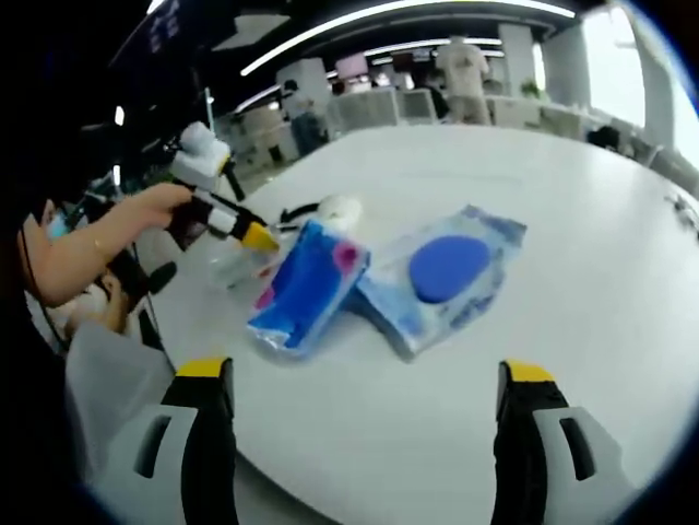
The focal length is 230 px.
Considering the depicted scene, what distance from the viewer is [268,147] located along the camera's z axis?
14.038 ft

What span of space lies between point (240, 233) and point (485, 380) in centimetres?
28.6

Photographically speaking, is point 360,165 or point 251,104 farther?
point 251,104

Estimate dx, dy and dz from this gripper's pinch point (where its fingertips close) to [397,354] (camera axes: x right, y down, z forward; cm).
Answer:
(2.1, 2.8, 6.6)

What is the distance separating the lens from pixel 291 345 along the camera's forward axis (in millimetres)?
206

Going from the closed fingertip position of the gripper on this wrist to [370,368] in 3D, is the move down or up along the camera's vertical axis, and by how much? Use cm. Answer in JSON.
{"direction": "down", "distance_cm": 3.9}

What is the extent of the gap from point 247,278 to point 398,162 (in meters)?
0.446

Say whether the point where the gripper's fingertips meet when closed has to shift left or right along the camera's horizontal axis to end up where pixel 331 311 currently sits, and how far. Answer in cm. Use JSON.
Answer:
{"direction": "left", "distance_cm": 3.9}

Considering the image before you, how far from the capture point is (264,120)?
4.182 meters

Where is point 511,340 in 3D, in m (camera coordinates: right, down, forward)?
(0.138, 0.072, 0.170)

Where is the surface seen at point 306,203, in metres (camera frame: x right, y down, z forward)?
(-0.116, -0.123, 0.479)

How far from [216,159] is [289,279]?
171 millimetres

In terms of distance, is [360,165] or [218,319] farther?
[360,165]

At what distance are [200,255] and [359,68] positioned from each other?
11.373 feet

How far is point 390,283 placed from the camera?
0.822 feet

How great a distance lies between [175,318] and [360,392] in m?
0.346

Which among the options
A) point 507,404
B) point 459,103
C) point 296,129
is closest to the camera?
point 507,404

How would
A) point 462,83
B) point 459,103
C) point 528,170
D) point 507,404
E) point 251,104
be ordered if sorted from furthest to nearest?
point 251,104 > point 459,103 > point 462,83 > point 528,170 > point 507,404

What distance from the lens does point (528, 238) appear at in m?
0.254

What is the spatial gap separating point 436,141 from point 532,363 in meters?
0.694

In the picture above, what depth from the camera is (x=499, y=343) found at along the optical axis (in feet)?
0.564

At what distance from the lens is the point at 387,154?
61.6 centimetres

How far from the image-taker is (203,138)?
193 millimetres

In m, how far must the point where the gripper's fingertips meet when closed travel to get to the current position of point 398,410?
0.071

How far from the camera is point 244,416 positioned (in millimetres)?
168

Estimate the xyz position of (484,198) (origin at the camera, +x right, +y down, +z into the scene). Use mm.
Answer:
(212, -107, 346)
